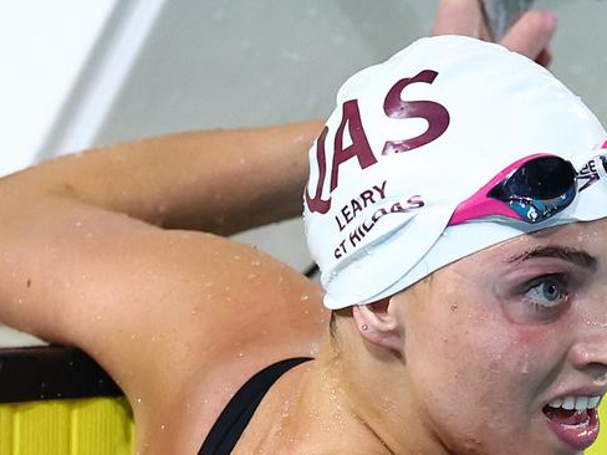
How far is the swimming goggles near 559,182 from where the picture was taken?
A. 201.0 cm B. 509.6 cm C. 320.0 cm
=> A.
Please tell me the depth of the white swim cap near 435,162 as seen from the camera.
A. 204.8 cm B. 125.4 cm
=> A.
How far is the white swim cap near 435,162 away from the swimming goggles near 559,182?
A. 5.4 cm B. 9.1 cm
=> B.
